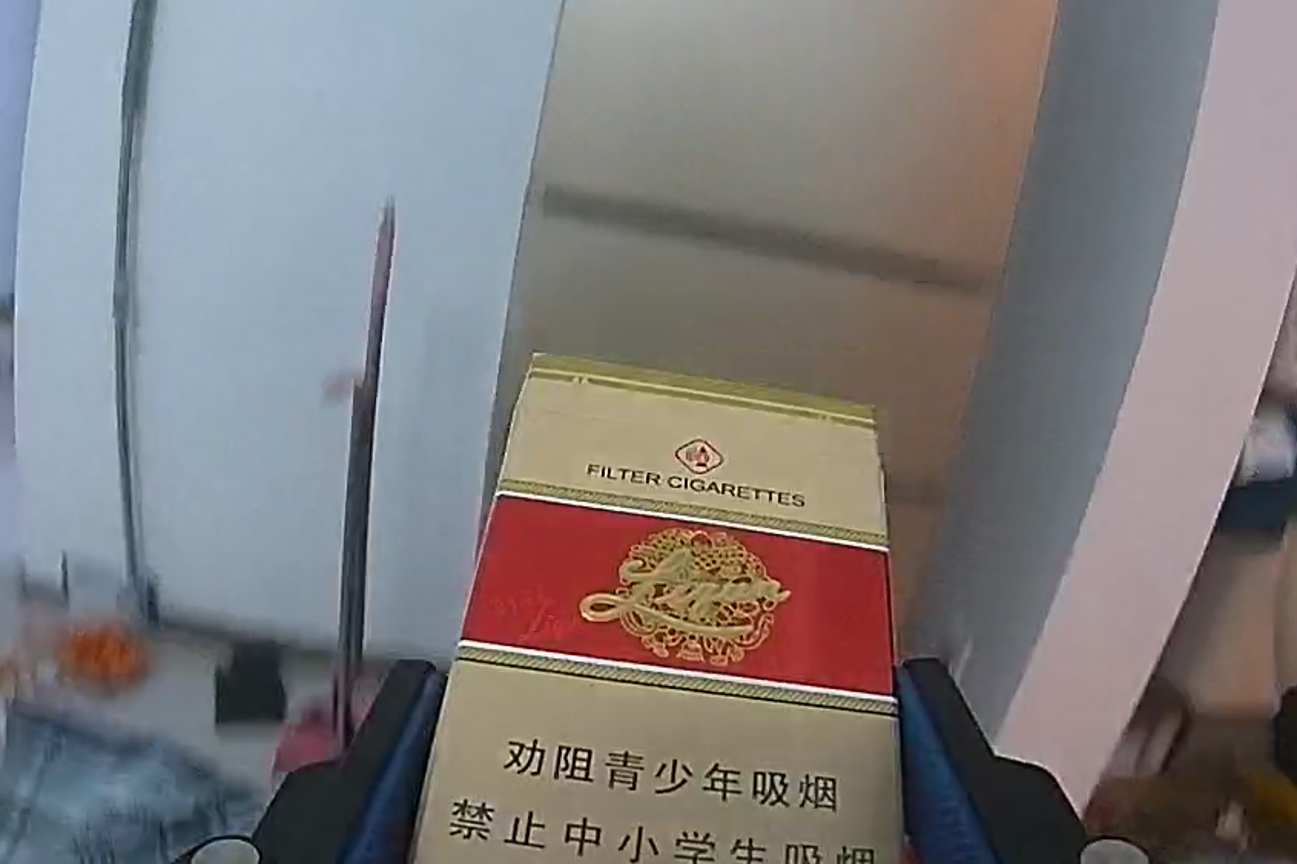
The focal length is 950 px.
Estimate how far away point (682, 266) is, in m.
0.958
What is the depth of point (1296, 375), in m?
1.158
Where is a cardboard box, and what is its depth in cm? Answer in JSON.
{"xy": [665, 757], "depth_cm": 9.8}
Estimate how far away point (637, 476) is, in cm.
12.3
